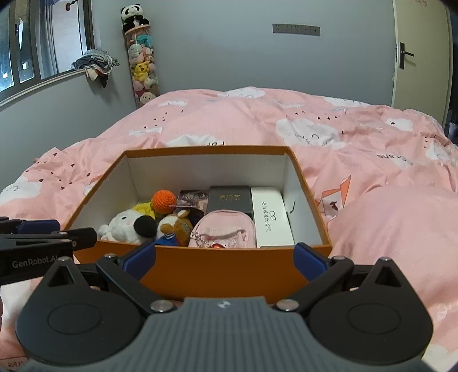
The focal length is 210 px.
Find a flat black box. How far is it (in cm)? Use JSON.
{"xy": [229, 200], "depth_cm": 36.0}
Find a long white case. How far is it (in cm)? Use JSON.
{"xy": [272, 217], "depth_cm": 32.9}
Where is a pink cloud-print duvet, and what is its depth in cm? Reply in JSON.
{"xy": [372, 229], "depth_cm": 20.3}
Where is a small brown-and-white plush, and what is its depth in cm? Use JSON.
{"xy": [176, 223], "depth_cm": 26.8}
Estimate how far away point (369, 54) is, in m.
1.25
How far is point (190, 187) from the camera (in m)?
0.40
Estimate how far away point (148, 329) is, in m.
0.04
